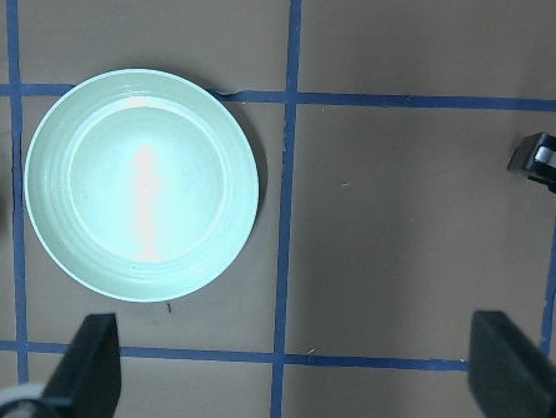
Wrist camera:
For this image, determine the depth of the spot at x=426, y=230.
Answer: Approx. 52.3 centimetres.
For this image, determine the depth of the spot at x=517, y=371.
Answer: Approx. 12.1 centimetres.
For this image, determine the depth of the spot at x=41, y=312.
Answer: Approx. 53.4 centimetres.
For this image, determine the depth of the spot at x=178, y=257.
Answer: Approx. 51.9 centimetres.
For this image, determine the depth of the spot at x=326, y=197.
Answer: Approx. 51.6 centimetres.
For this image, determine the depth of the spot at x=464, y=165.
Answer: Approx. 51.2 centimetres.
